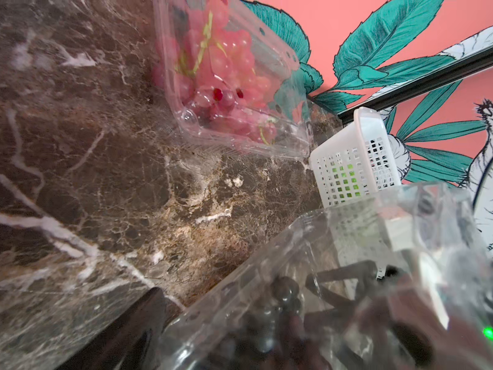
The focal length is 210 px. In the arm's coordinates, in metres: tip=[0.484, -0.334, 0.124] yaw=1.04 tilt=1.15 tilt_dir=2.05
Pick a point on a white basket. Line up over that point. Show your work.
White basket: at (352, 161)
Where the gripper would land: (162, 289)
Offset right in the image ~ 0.219 m
Offset up in the image ~ 0.158 m
Image right, in the arm's axes = (cos(yaw), sin(yaw)) = (cos(1.04), sin(1.04)) = (0.506, 0.862)
Image up, in the arm's axes = (-sin(yaw), cos(yaw)) = (-0.862, 0.506)
Move = offset right * image right + offset up * image up = 0.219 * (0.506, 0.862) + 0.158 * (-0.862, 0.506) = (-0.025, 0.269) m
Target = tip + move = (0.484, -0.334) + (-0.025, 0.269) = (0.459, -0.065) m
Distance to move = sqrt((-0.025)**2 + 0.269**2) = 0.270 m
Lined up already (within 0.02 m)? 0.270 >= 0.02, so no
